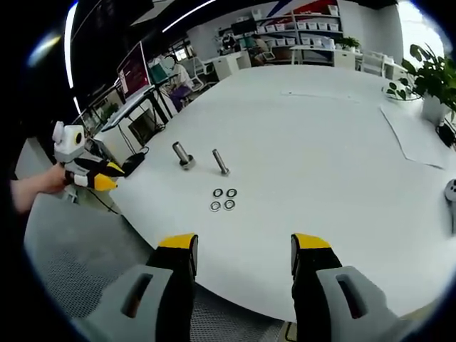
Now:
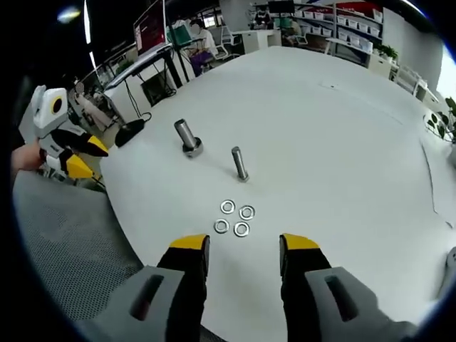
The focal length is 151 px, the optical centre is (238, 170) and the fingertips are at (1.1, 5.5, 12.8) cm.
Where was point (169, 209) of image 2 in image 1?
[176, 207]
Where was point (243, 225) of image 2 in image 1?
[230, 202]
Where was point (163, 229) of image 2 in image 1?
[173, 222]
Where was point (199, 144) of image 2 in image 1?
[192, 159]
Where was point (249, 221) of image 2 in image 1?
[234, 198]
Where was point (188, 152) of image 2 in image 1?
[184, 165]
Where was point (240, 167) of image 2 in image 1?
[221, 165]
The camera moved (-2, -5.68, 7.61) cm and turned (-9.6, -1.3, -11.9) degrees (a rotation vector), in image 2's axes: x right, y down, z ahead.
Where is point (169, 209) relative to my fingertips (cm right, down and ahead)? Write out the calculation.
Same point in image 1: (176, 207)
Lens distortion: small
Corrected for the turn = (176, 207) rotated by (9.6, 1.3, 11.9) degrees = (178, 168)
Parallax in y = 168 − 209 = -41 px
Pixels from centre = 168 − 170 = -2 px
Depth = (focal length × move down − pixels from centre × move ahead) ÷ parallax = (151 × (-5.68) − (-2) × 7.61) ÷ (-41) = (-857.68 − (-15.22)) ÷ (-41) = -842.46 ÷ (-41) = 20.5 cm
Right of the camera ≈ -10.3 cm
Down from the camera ≈ 6.0 cm
From the fingertips = (right, down, depth) − fingertips = (-10.3, 6.0, 20.5) − (1.1, 5.5, 12.8) = (-11.4, 0.5, 7.7) cm
Between the fingers? no
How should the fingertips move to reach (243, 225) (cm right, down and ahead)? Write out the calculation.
Same point in image 1: (230, 202)
Lens distortion: small
Corrected for the turn = (230, 202) rotated by (9.6, 1.3, 11.9) degrees = (230, 174)
Parallax in y = 174 − 225 = -51 px
Pixels from centre = 174 − 170 = 4 px
Depth = (focal length × move down − pixels from centre × move ahead) ÷ parallax = (151 × (-5.68) − 4 × 7.61) ÷ (-51) = (-857.68 − 30.44) ÷ (-51) = -888.12 ÷ (-51) = 17.4 cm
Right of the camera ≈ 0.6 cm
Down from the camera ≈ 6.7 cm
From the fingertips = (right, down, depth) − fingertips = (0.6, 6.7, 17.4) − (1.1, 5.5, 12.8) = (-0.5, 1.2, 4.6) cm
Between the fingers? no
